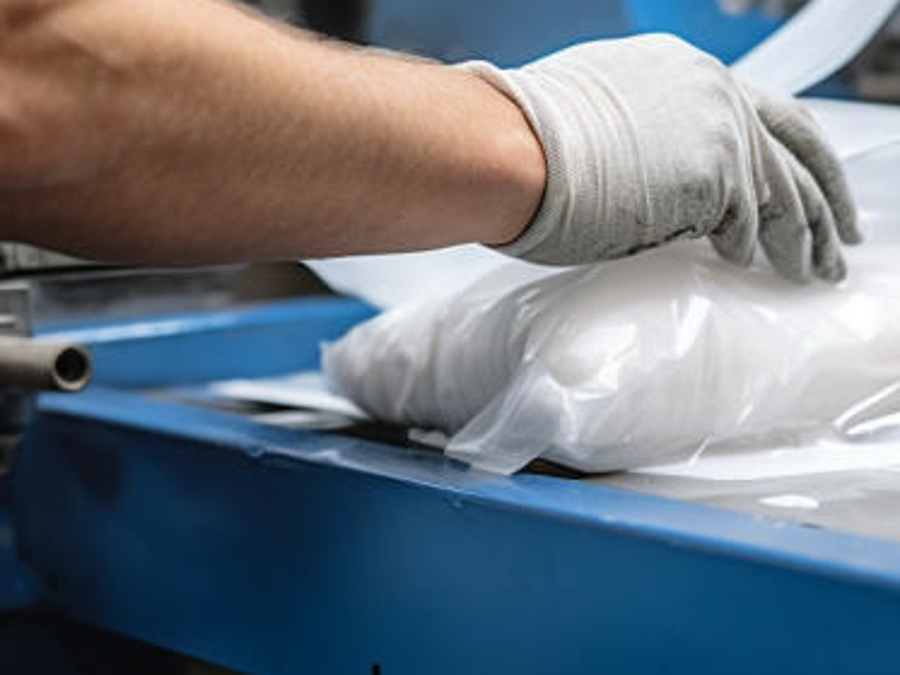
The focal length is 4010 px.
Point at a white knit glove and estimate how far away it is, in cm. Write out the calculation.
Location: (676, 160)
Opposite edges: (464, 68), (855, 218)
Span in the image = sqrt((855 - 464)^2 + (218 - 68)^2) = 419 px
True span ≈ 14.1 cm
Depth = focal length * true span / span in the image = 4010 * 14.1 / 419 = 134.9 cm
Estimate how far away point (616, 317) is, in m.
1.353
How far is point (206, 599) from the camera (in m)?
1.433
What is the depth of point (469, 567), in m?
1.308
